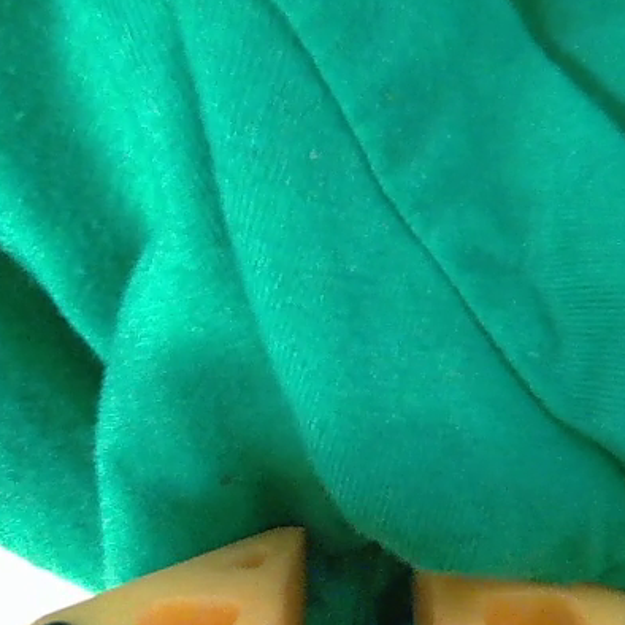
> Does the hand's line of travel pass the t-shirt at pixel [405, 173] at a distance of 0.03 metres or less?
No
